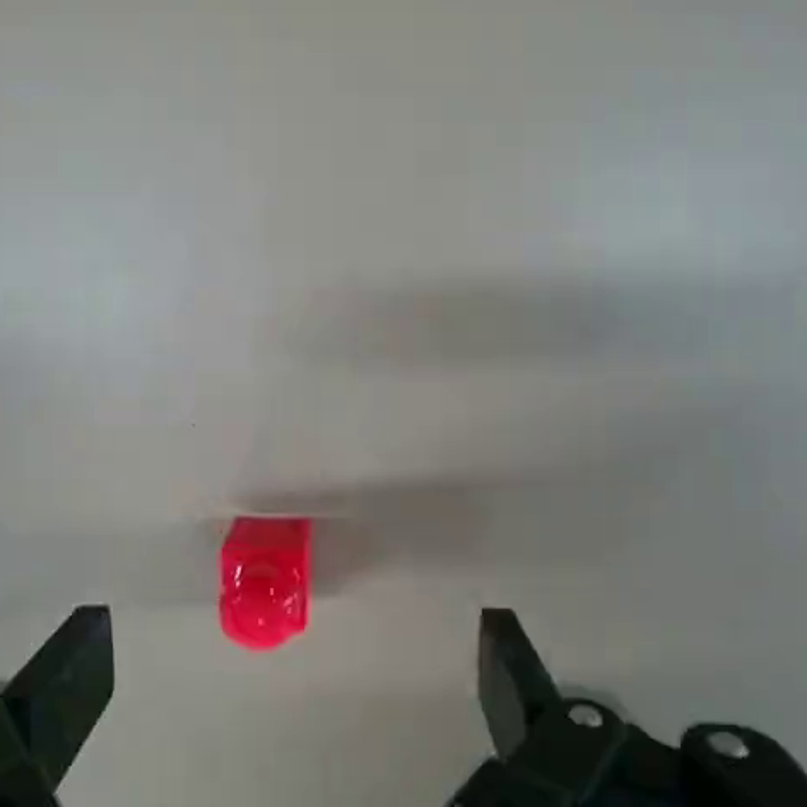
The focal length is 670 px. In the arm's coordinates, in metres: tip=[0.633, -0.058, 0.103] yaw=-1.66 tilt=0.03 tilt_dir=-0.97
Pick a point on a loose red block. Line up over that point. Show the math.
Loose red block: at (267, 578)
Where the gripper would land: (311, 510)
Error right in the image ≈ -0.014 m
Error up in the image ≈ -0.015 m
Image right, in the arm's axes = (cos(yaw), sin(yaw)) = (cos(-1.66), sin(-1.66)) = (-0.089, -0.996)
Image up, in the arm's axes = (-sin(yaw), cos(yaw)) = (0.996, -0.089)
Move = error right * image right + error up * image up = -0.014 * (-0.089, -0.996) + (-0.015) * (0.996, -0.089) = (-0.014, 0.015) m
New position = tip + move = (0.633, -0.058) + (-0.014, 0.015) = (0.619, -0.043) m
Distance to move = sqrt((-0.014)^2 + 0.015^2) = 0.021 m
Lined up already (within 0.02 m)? 0.021 >= 0.02, so no
